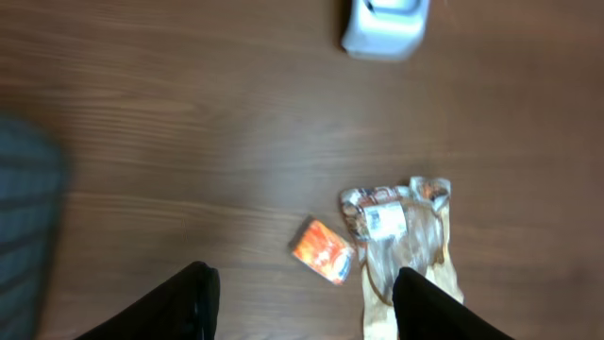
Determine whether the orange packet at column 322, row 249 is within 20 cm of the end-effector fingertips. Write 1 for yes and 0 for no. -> 0
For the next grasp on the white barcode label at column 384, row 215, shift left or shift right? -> right
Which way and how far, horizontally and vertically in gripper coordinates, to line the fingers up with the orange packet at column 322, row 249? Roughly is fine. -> 2 cm to the right, 18 cm down
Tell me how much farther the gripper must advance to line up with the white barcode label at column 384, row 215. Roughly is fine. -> 26 cm
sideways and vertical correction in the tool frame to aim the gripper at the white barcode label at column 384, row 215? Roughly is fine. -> 11 cm to the right, 15 cm down
